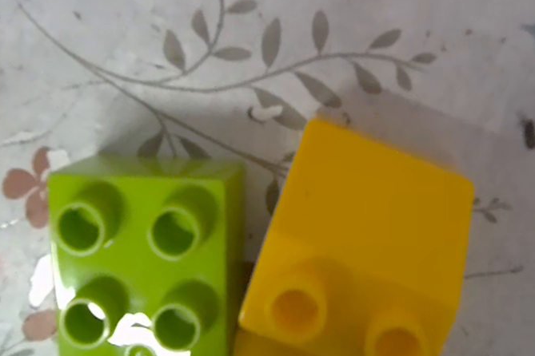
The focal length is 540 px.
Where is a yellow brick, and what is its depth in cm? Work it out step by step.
Location: (360, 263)
Endpoints: (272, 221), (459, 290)
Span in the image = √((459 - 272)² + (290 - 221)²) = 199 px
Actual span ≈ 3.0 cm
Distance = focal length × actual span / span in the image = 540 × 3.0 / 199 = 8.1 cm
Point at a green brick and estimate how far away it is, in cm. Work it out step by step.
Location: (147, 223)
Endpoints: (57, 337), (231, 337)
Span in the image = 231 - 57 = 174 px
Actual span ≈ 3.0 cm
Distance = focal length × actual span / span in the image = 540 × 3.0 / 174 = 9.3 cm
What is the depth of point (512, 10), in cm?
10.2
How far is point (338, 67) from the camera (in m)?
0.10
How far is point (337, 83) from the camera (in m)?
0.11
